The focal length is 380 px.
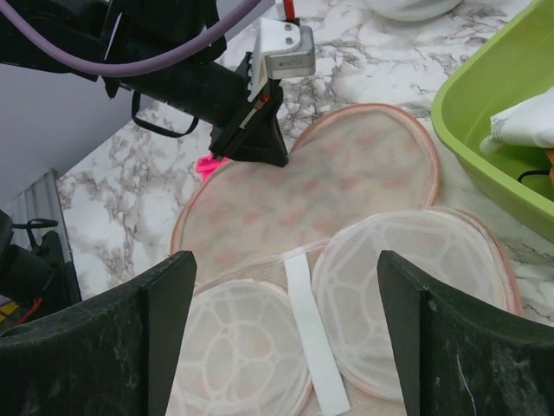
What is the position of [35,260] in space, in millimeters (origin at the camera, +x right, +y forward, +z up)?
(-318, 512, -69)

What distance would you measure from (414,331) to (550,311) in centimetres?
22.3

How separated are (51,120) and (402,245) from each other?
0.675 meters

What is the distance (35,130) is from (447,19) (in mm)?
705

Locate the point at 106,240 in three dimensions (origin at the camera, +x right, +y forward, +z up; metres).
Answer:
(-0.237, 0.540, -0.045)

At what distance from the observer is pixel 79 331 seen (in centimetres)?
7.4

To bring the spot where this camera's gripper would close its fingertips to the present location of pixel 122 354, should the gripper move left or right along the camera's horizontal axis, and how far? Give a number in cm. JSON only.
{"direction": "left", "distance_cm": 3.9}

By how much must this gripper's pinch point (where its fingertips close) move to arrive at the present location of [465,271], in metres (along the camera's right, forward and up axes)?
(0.137, 0.121, -0.028)

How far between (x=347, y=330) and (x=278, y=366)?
0.223 feet

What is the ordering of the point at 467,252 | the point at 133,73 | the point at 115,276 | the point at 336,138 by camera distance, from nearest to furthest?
the point at 467,252 < the point at 133,73 < the point at 336,138 < the point at 115,276

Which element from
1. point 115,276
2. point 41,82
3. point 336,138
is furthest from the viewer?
point 41,82

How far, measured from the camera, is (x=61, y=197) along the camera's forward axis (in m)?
0.674

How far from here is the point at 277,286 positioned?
36.9 cm

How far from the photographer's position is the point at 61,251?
563 millimetres

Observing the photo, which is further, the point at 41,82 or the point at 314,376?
the point at 41,82

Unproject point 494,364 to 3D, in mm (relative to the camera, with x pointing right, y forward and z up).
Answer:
(36, 59, -26)

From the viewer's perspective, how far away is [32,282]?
50.3 centimetres

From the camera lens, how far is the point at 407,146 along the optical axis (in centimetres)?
39.4

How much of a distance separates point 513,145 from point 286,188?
23.7 centimetres

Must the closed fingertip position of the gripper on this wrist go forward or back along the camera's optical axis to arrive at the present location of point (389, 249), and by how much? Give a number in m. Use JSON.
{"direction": "forward", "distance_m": 0.156}

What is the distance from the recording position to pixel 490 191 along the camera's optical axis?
28.8cm

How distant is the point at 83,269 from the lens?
526 mm

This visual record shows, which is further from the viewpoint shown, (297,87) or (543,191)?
(297,87)

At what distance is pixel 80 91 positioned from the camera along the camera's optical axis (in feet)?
2.293

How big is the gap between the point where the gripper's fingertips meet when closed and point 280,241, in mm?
252

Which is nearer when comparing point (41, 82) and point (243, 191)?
point (243, 191)

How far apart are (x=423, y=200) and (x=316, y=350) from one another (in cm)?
17.0
